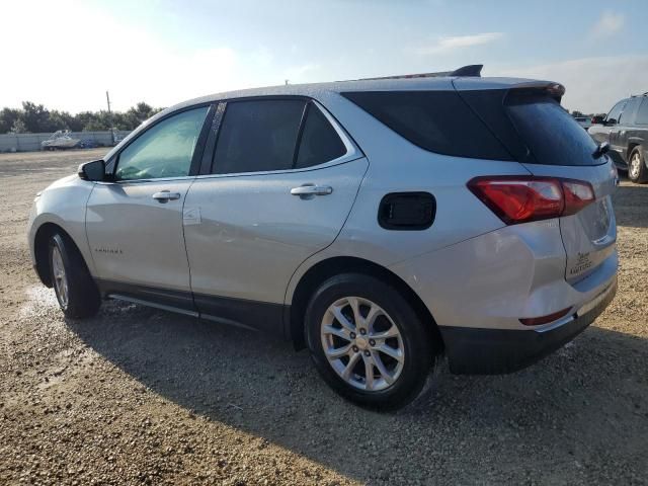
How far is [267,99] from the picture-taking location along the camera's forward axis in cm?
346

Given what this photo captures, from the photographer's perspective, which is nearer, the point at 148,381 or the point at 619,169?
the point at 148,381

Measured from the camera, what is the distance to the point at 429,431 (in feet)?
9.31

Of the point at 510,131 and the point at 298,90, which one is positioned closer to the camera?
the point at 510,131

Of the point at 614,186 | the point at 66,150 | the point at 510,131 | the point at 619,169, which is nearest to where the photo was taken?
the point at 510,131

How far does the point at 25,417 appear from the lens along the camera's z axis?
3.13 meters

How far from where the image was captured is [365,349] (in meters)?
2.96

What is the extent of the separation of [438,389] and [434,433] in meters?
0.47

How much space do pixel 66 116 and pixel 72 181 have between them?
268 feet

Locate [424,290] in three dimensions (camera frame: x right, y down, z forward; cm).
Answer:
(49, 23, 266)

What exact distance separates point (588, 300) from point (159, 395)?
8.23ft

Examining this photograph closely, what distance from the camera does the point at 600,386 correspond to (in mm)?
3211

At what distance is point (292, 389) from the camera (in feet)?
11.0

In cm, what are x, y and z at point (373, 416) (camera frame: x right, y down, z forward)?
(27, 96, 300)

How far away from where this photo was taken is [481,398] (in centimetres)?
314

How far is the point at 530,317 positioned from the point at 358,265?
2.95ft

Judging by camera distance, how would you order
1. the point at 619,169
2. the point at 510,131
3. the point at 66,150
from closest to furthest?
the point at 510,131
the point at 619,169
the point at 66,150

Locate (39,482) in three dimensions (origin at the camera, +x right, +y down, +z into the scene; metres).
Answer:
(-1.34, 1.13, 2.56)

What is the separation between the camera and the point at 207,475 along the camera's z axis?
2559 mm

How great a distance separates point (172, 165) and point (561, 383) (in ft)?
9.55

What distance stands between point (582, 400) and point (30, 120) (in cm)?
8022

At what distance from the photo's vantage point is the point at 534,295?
2.49 meters

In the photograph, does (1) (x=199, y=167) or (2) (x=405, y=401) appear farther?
(1) (x=199, y=167)
